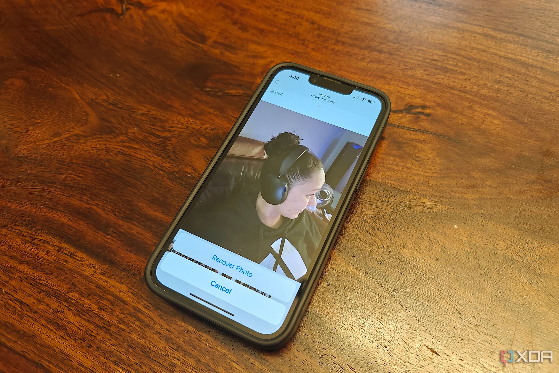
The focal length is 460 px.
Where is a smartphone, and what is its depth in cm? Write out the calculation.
Position in the image: (270, 203)
Edges: (205, 317), (342, 78)
Span in the image = √((342 − 205)² + (317 − 78)²) = 275 px
Physical span ≈ 14.5 cm
Depth = focal length × physical span / span in the image = 460 × 14.5 / 275 = 24.3 cm
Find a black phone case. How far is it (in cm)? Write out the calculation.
Position in the image: (328, 241)
Edges: (214, 321), (355, 82)
Span in the image = √((355 − 214)² + (321 − 82)²) = 277 px
Physical span ≈ 13.9 cm
Depth = focal length × physical span / span in the image = 460 × 13.9 / 277 = 23.1 cm
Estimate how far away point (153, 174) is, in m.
0.261
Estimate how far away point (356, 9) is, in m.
0.297
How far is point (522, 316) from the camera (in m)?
0.225
